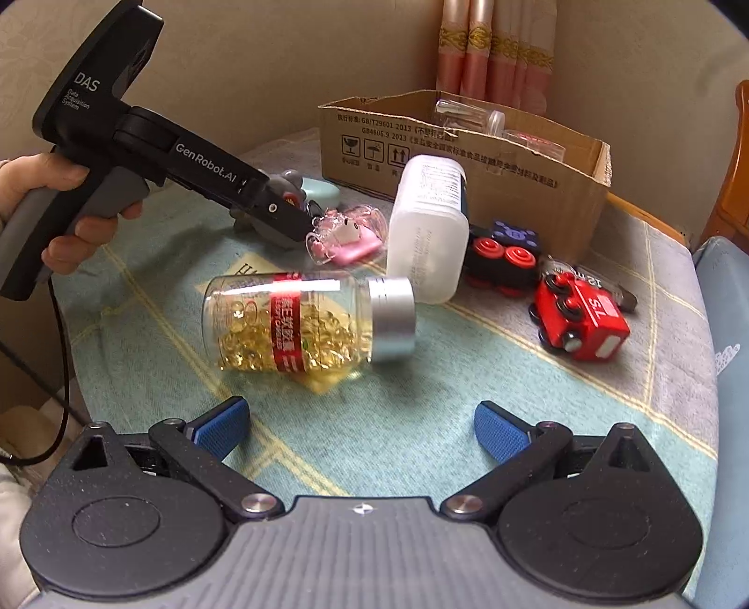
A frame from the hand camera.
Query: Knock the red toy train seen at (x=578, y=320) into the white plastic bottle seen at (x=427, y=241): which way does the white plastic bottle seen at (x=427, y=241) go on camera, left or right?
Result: Left
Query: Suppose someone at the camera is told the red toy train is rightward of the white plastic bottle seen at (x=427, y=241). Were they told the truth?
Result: Yes
